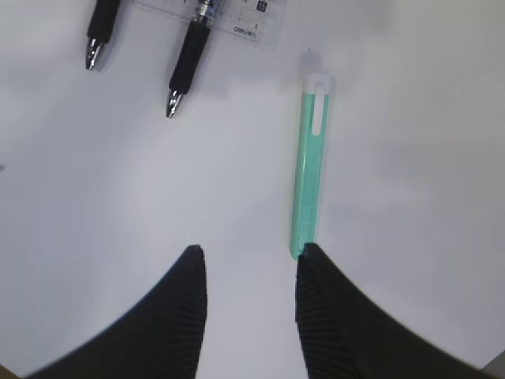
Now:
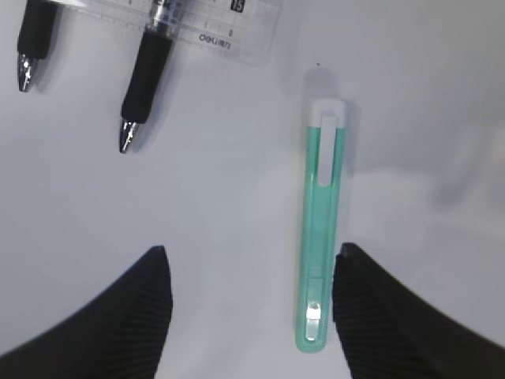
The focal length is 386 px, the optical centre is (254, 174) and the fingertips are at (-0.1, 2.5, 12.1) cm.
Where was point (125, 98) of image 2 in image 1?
[174, 73]
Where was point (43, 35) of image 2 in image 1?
[110, 23]
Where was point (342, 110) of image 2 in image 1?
[329, 81]
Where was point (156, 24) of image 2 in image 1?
[201, 18]
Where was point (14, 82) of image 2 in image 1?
[81, 61]
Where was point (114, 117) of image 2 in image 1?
[161, 89]
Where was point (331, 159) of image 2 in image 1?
[321, 116]
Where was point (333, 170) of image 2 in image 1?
[322, 124]
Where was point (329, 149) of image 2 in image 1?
[320, 109]
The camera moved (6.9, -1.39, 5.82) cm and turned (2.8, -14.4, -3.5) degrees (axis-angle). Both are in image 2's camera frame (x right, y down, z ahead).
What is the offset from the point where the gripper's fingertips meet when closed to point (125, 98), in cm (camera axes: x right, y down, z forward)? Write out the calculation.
Same point in image 1: (174, 73)
Lens distortion: small
With the camera's turn undone = (174, 73) rotated by (-2.8, 14.4, 3.5) degrees = (278, 93)
Shift in x = 278 − 125 = 153 px
Pixels from centre = 278 − 254 = 24 px
Depth = (focal length × move right − pixels from centre × move ahead) ÷ shift = (386 × 6.9 − 24 × 5.82) ÷ 153 = (2663.4 − 139.68) ÷ 153 = 2523.72 ÷ 153 = 16.5 cm
Right of the camera = (x − centre x) × depth ÷ focal length = (125 − 254) × 16.5 ÷ 386 = -5.5 cm
Down from the camera = (y − centre y) × depth ÷ focal length = (98 − 174) × 16.5 ÷ 386 = -3.2 cm
Offset = (right, down, depth) − fingertips = (-5.5, -3.2, 16.5) − (-0.1, 2.5, 12.1) = (-5.4, -5.7, 4.4) cm
If I closed now, would that point be between the fingertips? no
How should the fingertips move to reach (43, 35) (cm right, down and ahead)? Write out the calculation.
Same point in image 1: (110, 23)
Lens distortion: small
With the camera's turn undone = (110, 23) rotated by (-2.8, 14.4, 3.5) degrees = (223, 47)
Shift in x = 223 − 43 = 180 px
Pixels from centre = 223 − 254 = -31 px
Depth = (focal length × move right − pixels from centre × move ahead) ÷ shift = (386 × 6.9 − (-31) × 5.82) ÷ 180 = (2663.4 − (-180.42)) ÷ 180 = 2843.82 ÷ 180 = 15.8 cm
Right of the camera ≈ -8.5 cm
Down from the camera ≈ -5.6 cm
Offset = (right, down, depth) − fingertips = (-8.5, -5.6, 15.8) − (-0.1, 2.5, 12.1) = (-8.4, -8.1, 3.7) cm
If I closed now, would that point be between the fingertips? no
